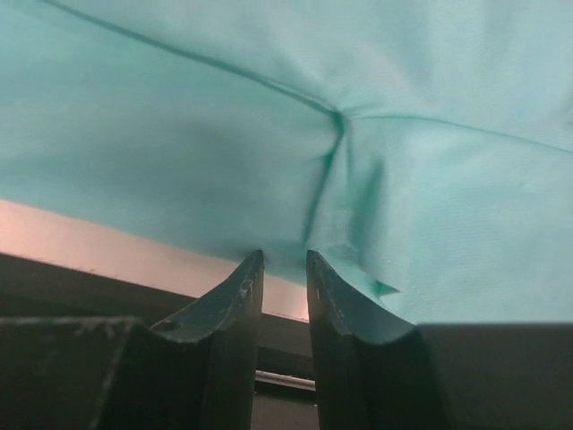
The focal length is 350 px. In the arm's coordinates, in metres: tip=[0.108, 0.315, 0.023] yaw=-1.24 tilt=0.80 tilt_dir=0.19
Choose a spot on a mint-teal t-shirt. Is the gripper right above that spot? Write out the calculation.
Mint-teal t-shirt: pixel (269, 107)
Where the gripper would land: (281, 256)
Error right in the image ≈ -0.004 m
Error up in the image ≈ 0.066 m
Image right, in the arm's axes = (cos(yaw), sin(yaw)) = (cos(-1.24), sin(-1.24)) = (0.325, -0.946)
Image up, in the arm's axes = (-sin(yaw), cos(yaw)) = (0.946, 0.325)
Move = error right × image right + error up × image up = -0.004 × (0.325, -0.946) + 0.066 × (0.946, 0.325) = (0.061, 0.025) m
Target = tip + move = (0.108, 0.315) + (0.061, 0.025) = (0.169, 0.340) m
Length of the move = √(0.061² + 0.025²) = 0.066 m
Lined up (within 0.02 m)? 0.066 ≥ 0.02, so no
